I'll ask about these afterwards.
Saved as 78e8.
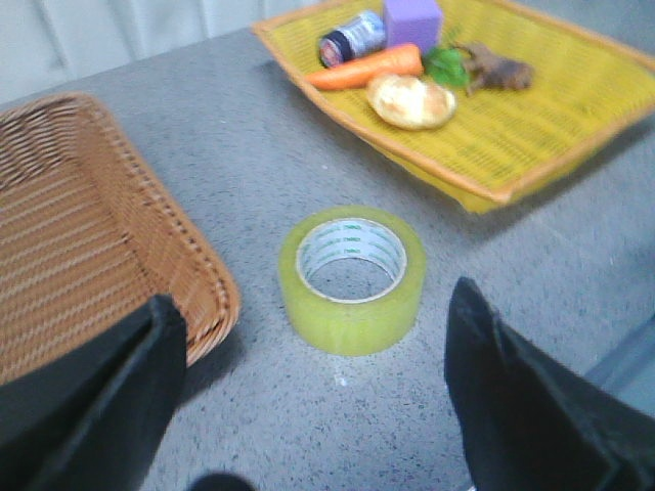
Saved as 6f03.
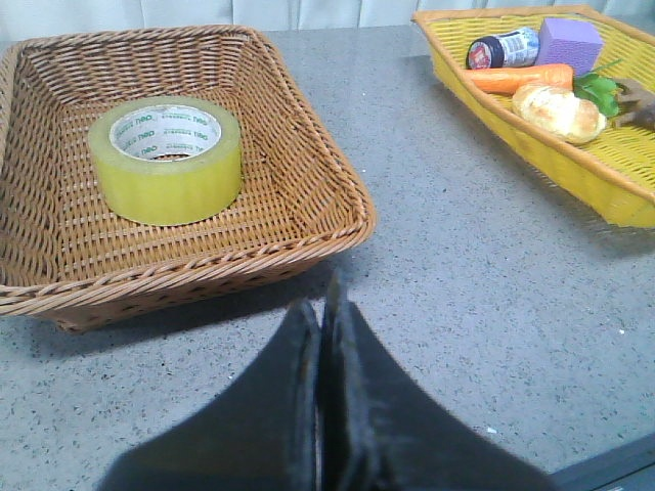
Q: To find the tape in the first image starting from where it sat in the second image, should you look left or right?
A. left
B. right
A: B
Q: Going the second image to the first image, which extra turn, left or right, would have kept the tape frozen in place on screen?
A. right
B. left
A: A
